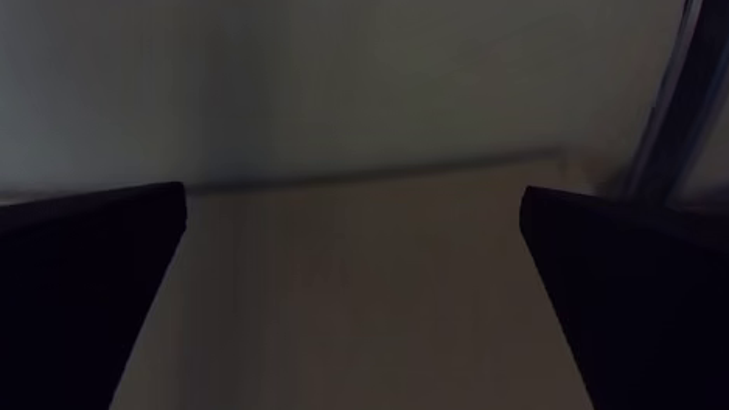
The point at [358, 373] and the point at [468, 196] differ in depth, and the closer of them is the point at [358, 373].
The distance between the lens and the point at [373, 79] is 486 mm.
From the lens, the point at [467, 53] is about 470 mm away.
From the look of it, the point at [714, 36] is 470 mm from the camera.
The point at [589, 342] appears at a camera distance of 87 mm.
The depth of the point at [647, 115] is 560 mm.
The direct distance between the point at [467, 53] and the point at [373, 79] works out to 90 mm.
A straight line from the point at [647, 115] to the point at [714, 36] would be 124 mm long.
